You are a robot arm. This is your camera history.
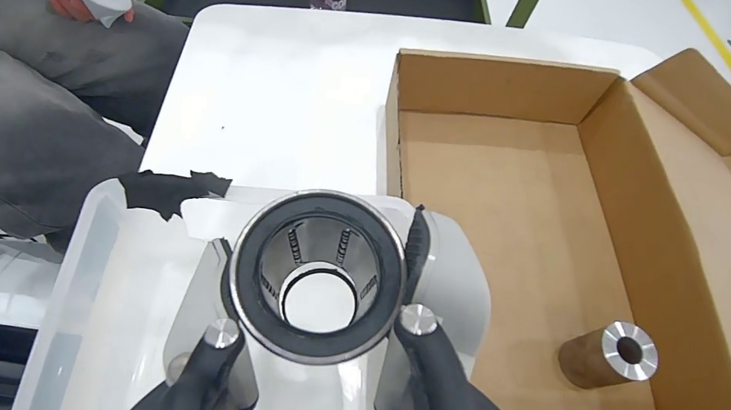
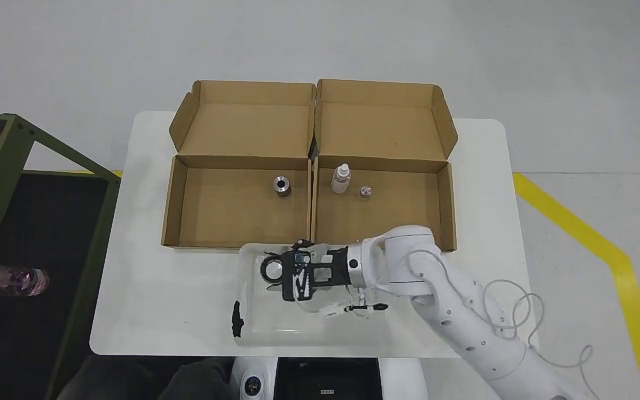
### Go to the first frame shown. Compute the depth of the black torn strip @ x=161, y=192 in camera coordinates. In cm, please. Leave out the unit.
21.5

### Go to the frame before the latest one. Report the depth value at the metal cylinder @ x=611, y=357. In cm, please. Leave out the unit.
22.1

